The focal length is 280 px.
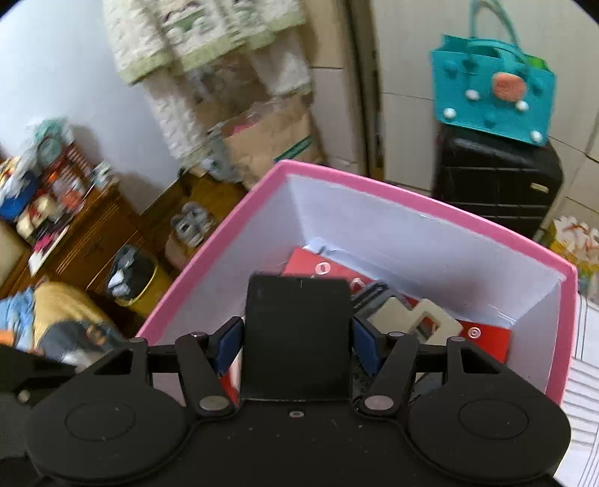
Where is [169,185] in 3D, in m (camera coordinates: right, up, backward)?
(-0.687, 0.392, -1.388)

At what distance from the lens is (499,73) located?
1.190 ft

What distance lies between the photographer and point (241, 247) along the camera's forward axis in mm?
187

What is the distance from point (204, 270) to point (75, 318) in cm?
88.6

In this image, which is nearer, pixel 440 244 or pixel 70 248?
pixel 440 244

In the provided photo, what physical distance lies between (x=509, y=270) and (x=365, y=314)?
0.355 feet

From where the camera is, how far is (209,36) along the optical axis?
541mm

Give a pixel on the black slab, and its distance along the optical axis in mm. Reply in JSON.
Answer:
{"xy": [295, 337], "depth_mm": 114}

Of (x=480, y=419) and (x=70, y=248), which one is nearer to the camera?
(x=480, y=419)

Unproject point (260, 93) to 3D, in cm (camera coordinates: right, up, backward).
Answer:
(-14.7, 67.1, -100.7)

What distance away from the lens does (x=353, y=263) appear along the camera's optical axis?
0.729 ft

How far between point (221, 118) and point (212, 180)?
41.4cm

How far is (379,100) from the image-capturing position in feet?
2.841

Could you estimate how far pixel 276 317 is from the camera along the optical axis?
0.120m

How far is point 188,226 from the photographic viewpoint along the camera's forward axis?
1.246 metres

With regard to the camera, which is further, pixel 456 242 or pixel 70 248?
pixel 70 248

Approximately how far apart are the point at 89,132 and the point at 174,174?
1.839 ft

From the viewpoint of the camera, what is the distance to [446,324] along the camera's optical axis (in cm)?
14.8
